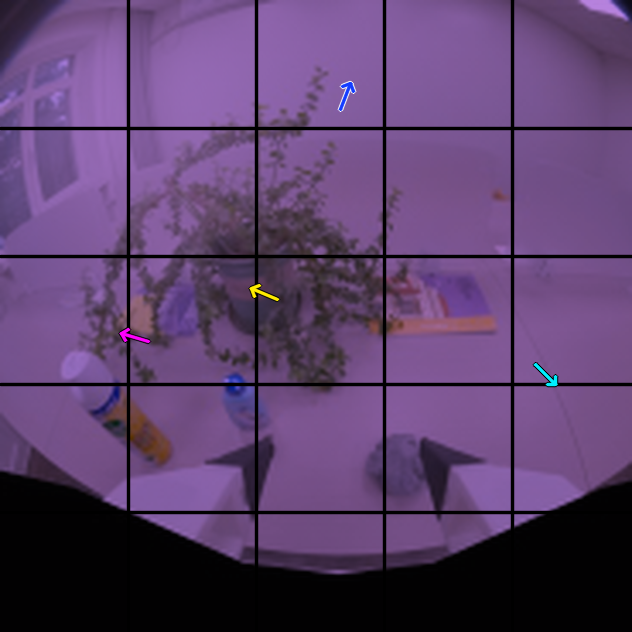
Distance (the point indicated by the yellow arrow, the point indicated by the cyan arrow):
22 inches
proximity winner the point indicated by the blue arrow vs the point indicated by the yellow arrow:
The point indicated by the yellow arrow
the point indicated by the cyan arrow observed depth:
16 inches
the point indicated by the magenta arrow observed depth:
18 inches
